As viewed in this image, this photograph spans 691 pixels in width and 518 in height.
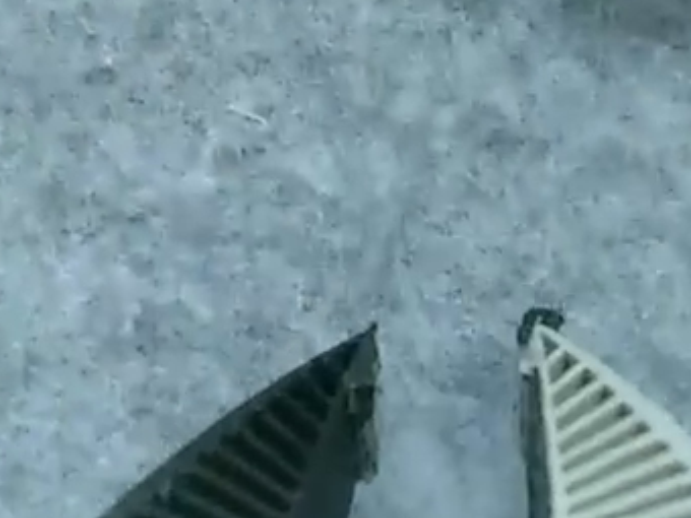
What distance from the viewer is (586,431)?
0.104 meters

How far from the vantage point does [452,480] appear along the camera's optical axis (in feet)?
0.433

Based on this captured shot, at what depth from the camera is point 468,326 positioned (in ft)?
0.429

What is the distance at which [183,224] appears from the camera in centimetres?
14.4

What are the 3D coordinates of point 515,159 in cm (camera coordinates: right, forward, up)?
(2.4, 12.8, 1.4)

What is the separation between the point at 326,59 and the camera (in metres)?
0.136

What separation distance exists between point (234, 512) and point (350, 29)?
7.2 centimetres

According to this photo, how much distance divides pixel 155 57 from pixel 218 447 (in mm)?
67

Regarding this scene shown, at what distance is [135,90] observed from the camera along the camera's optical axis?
0.146 metres

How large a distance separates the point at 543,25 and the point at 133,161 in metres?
0.066

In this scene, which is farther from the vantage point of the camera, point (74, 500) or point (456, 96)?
point (74, 500)

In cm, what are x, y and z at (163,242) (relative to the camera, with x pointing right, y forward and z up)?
(-2.8, 14.5, 0.3)

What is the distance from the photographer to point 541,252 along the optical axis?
127 millimetres

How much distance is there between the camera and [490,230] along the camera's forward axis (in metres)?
0.129

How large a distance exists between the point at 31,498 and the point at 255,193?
6.2 cm

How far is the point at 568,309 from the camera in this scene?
126mm

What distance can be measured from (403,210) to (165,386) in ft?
0.153

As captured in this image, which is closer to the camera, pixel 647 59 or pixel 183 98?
pixel 647 59

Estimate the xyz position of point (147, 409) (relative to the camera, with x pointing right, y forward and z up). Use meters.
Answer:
(-0.031, 0.146, -0.023)

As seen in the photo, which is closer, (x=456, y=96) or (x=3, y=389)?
(x=456, y=96)

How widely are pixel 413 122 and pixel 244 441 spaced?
0.171 ft
